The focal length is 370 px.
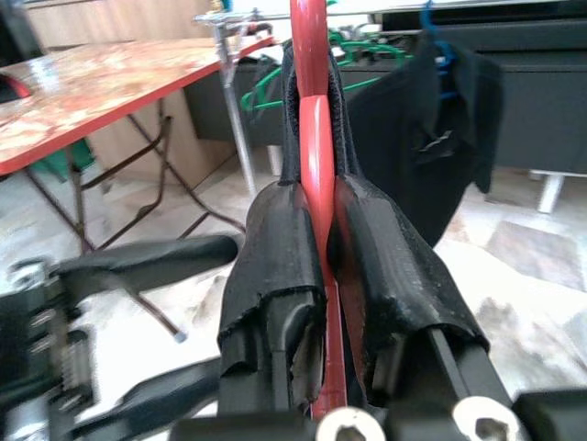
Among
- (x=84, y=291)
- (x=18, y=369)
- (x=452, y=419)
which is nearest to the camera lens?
(x=452, y=419)

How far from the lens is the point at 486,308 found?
106.5cm

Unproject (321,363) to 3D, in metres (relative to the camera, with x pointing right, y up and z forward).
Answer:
(0.005, -0.028, 0.071)

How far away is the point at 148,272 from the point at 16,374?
0.055 meters

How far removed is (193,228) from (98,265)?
1205 millimetres

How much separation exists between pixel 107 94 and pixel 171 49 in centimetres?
37.2

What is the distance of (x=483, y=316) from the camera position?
1044 mm

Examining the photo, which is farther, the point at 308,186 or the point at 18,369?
the point at 18,369

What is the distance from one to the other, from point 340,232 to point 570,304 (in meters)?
1.253

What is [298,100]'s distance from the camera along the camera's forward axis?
0.100m

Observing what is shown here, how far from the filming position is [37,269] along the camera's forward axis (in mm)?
154

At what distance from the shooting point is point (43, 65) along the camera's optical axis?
1122 millimetres

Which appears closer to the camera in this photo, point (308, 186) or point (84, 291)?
point (308, 186)

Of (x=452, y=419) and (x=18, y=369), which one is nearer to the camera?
(x=452, y=419)

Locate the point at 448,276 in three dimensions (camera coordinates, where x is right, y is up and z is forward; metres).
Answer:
(0.027, -0.011, 0.067)

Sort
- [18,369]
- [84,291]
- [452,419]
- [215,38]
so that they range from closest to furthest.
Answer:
[452,419] → [18,369] → [84,291] → [215,38]

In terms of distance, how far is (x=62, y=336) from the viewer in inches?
5.65

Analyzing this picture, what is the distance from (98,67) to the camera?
3.290 feet

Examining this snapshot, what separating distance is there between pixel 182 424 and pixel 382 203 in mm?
52

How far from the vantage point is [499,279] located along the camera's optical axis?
1.141 metres

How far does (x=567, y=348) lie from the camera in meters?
0.945

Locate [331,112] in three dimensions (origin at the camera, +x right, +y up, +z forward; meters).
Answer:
(0.009, 0.027, 0.098)

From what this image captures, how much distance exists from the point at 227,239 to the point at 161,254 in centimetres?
3.0
